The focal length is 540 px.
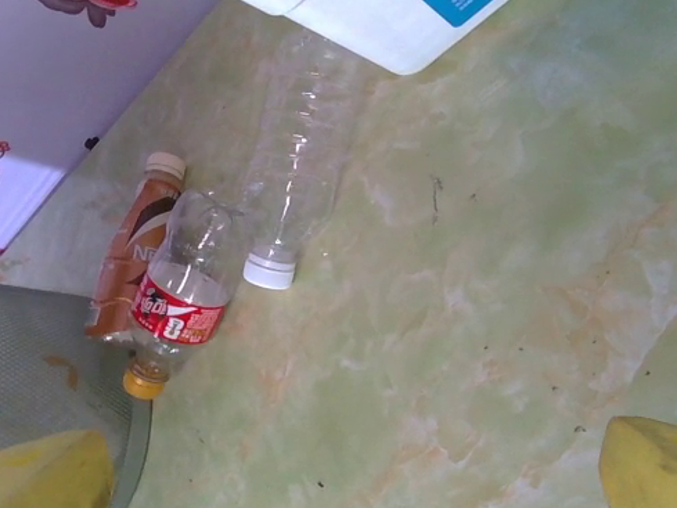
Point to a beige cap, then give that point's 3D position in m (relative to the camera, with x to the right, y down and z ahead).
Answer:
(166, 164), at (-0.147, -0.077, 0.460)

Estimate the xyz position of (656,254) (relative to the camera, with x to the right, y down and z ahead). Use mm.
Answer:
(132, 0, 220)

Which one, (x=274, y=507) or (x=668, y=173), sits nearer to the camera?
(x=668, y=173)

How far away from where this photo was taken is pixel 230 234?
369 mm

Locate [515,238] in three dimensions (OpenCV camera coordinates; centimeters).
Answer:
(8.7, -0.8, 26.3)

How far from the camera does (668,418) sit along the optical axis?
209 mm

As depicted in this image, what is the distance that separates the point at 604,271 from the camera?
9.17 inches

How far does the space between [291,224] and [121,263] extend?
14.8 centimetres

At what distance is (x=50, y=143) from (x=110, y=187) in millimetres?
121

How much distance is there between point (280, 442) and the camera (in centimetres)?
34.7

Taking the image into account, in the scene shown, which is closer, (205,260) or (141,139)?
(205,260)

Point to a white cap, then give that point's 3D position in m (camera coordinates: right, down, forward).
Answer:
(269, 271), at (-0.043, 0.011, 0.342)

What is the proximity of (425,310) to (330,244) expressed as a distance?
85 mm

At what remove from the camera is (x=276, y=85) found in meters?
0.413

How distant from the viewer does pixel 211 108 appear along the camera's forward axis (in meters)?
0.471

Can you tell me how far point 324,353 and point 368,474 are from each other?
2.92 inches

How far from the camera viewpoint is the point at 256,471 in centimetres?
35.7

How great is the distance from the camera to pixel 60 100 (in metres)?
0.580
